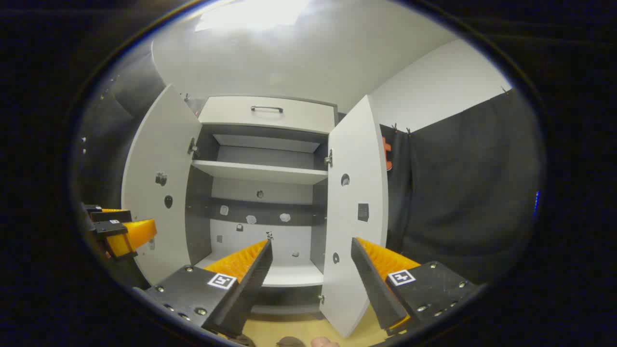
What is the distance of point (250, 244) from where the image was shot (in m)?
0.64

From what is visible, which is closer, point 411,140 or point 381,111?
point 411,140

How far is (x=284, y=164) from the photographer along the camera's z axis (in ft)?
2.48

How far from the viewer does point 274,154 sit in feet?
2.45

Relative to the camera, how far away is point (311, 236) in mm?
711

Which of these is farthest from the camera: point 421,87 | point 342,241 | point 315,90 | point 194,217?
point 315,90

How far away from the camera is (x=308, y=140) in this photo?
583 millimetres

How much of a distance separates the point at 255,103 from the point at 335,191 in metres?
0.45

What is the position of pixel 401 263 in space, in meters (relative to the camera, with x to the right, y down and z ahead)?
(0.067, 0.071, 0.082)

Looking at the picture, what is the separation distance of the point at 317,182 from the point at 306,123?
0.971ft

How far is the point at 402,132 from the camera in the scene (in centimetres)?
103.5

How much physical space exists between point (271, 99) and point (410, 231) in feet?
3.98

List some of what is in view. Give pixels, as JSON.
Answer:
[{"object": "shoes", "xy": [290, 342]}]

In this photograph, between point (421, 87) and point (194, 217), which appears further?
point (421, 87)

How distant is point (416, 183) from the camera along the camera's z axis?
916 mm

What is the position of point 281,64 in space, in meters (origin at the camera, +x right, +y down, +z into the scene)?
(-0.290, -1.329, 1.185)

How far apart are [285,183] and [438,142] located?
41.54 inches

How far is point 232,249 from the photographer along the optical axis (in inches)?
23.83
